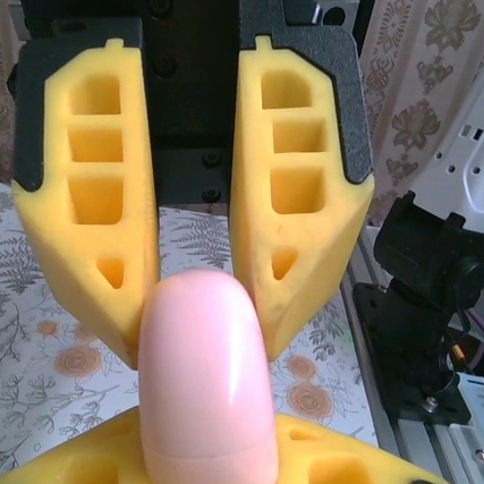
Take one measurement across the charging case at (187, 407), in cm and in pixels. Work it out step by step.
True size ≈ 1.9 cm
Endpoints: (140, 411), (272, 401)
Size in pixels = √((272 − 140)² + (411 − 401)²) = 132 px
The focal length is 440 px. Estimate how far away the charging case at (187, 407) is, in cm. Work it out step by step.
Distance = focal length × true size ÷ size in pixels = 440 × 1.9 ÷ 132 = 6.3 cm
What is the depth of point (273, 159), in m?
0.086
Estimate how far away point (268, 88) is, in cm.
9.5
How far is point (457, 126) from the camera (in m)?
0.341
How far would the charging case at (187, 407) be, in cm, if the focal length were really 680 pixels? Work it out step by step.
Distance = focal length × true size ÷ size in pixels = 680 × 1.9 ÷ 132 = 9.8 cm
